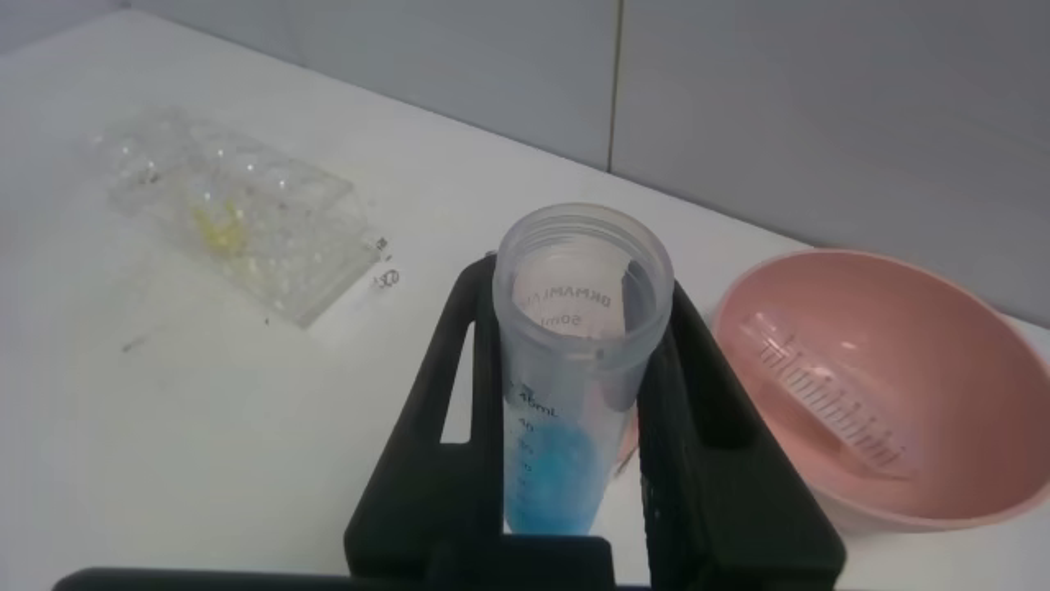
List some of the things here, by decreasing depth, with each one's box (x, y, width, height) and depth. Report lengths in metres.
1. clear bubble wrap: [92, 108, 289, 219]; 0.428 m
2. pink bowl: [714, 250, 336, 282]; 0.267 m

